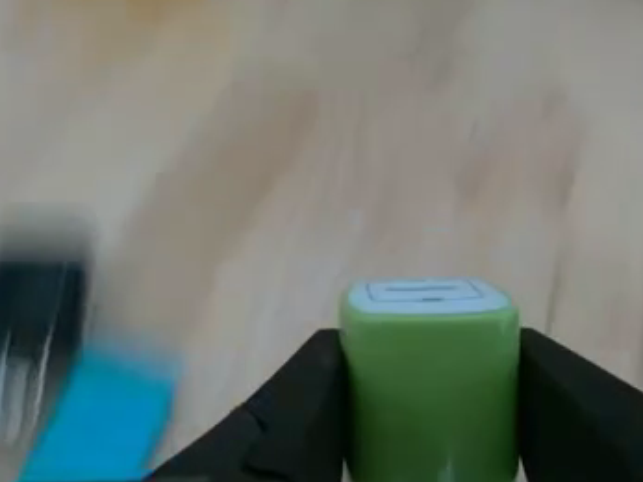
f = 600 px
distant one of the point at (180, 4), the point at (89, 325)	the point at (180, 4)
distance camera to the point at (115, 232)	25.3 cm
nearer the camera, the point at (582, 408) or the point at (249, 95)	the point at (582, 408)
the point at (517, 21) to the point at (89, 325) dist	30.1 cm
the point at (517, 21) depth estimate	36.7 cm
